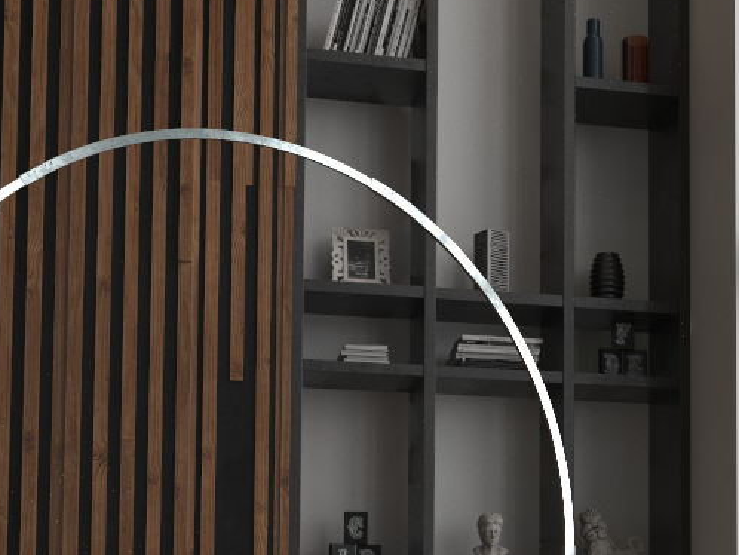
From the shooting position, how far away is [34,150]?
4447 mm

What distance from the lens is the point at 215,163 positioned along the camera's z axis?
4.51 meters

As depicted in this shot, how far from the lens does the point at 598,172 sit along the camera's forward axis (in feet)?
17.2

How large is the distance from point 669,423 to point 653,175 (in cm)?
102

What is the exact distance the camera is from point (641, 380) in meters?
4.71

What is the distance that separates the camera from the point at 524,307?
4771 mm

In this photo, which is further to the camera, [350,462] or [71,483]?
[350,462]

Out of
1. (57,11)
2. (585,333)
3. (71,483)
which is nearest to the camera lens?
(71,483)

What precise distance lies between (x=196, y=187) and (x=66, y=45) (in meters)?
0.60

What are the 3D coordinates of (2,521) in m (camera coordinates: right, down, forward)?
(-1.15, 0.76, 4.13)

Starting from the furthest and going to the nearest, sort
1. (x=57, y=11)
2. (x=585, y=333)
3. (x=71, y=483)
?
1. (x=585, y=333)
2. (x=57, y=11)
3. (x=71, y=483)

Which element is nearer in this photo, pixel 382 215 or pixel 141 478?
pixel 141 478

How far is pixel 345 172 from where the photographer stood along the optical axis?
3.39 metres

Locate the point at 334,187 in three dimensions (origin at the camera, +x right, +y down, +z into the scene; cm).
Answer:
(-12, -32, 509)

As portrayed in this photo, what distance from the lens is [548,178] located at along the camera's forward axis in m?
5.09

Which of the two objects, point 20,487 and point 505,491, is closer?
point 20,487

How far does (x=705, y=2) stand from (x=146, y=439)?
2.55m

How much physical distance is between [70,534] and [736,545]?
7.10 ft

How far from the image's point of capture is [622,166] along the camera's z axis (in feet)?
17.3

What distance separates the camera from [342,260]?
5.02 metres

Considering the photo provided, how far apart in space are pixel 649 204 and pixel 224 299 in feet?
5.95

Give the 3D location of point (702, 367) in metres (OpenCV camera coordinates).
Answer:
(1.19, 0.31, 4.62)

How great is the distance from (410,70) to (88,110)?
1.13 m
